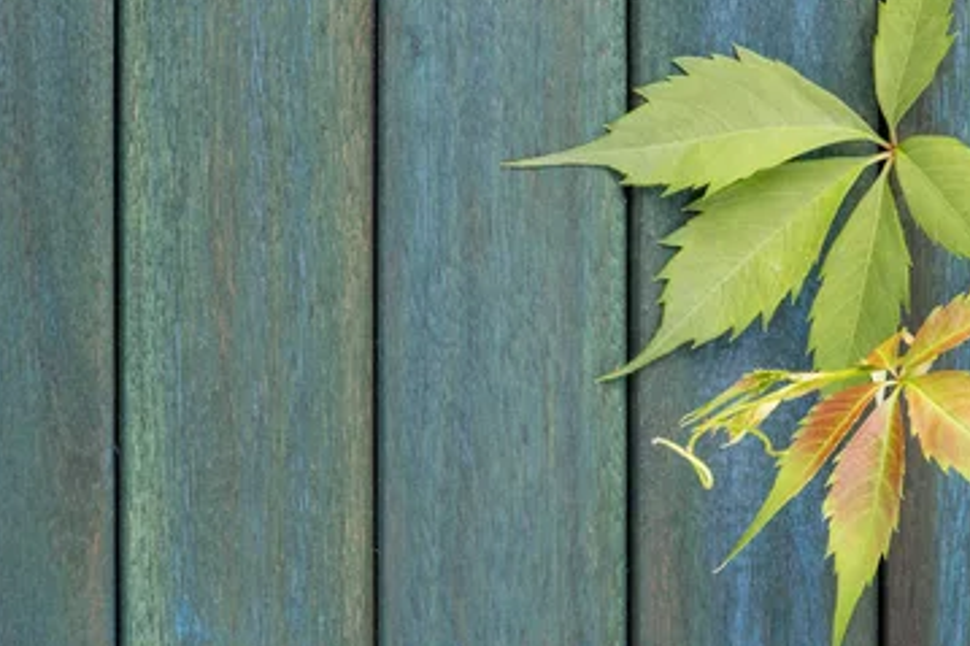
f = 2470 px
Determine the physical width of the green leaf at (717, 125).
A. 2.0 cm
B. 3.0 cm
B
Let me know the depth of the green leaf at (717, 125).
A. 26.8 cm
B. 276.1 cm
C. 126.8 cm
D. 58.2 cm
D
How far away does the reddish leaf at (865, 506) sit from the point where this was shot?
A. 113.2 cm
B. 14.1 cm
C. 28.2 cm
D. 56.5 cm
D
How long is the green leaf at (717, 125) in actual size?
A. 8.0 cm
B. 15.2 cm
A
